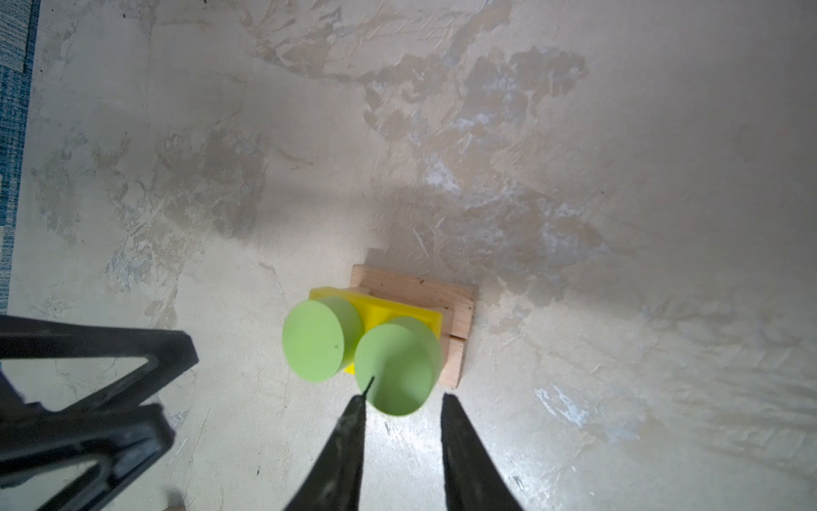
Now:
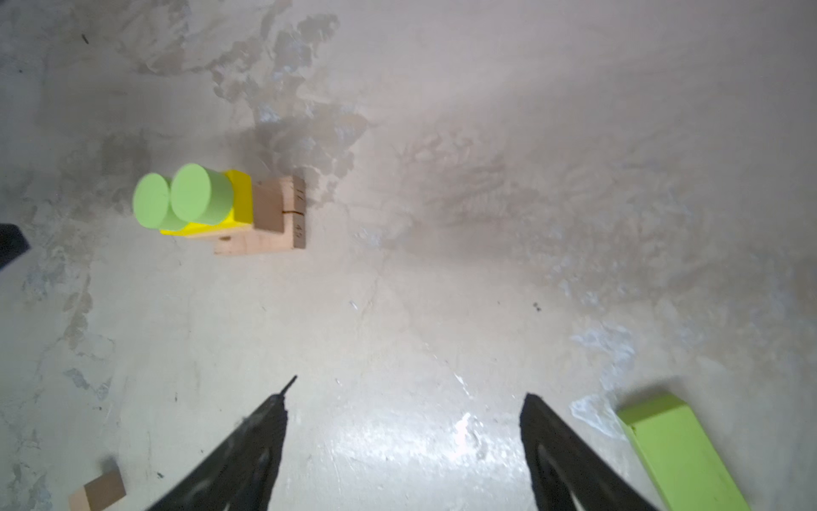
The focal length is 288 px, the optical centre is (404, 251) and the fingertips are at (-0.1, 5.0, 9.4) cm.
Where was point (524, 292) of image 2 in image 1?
out of view
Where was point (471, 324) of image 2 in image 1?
out of view
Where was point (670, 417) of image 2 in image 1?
out of view
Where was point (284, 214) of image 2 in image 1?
[451, 340]
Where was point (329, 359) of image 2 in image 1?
out of view
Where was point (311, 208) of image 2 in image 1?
[481, 329]
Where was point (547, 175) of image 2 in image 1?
out of view
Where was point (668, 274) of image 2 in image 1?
out of view
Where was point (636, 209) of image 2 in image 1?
out of view
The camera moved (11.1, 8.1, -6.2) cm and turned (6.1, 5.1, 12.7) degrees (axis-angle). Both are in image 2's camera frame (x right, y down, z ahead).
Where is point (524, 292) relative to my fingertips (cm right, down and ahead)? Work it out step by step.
In image 1: out of view, so can't triangulate
Depth ≈ 17.8 cm
Right of the camera ≈ 7.5 cm
Down from the camera ≈ 2.4 cm
Offset = (right, down, depth) − fingertips = (7.5, 2.4, 17.8) − (-0.1, 5.0, 9.4) = (7.6, -2.6, 8.4) cm
Between the fingers? no
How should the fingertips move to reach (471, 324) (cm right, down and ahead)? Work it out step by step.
In image 1: out of view, so can't triangulate
Depth ≈ 18.5 cm
Right of the camera ≈ 4.3 cm
Down from the camera ≈ 4.4 cm
Offset = (right, down, depth) − fingertips = (4.3, 4.4, 18.5) − (-0.1, 5.0, 9.4) = (4.4, -0.6, 9.1) cm
Between the fingers? no
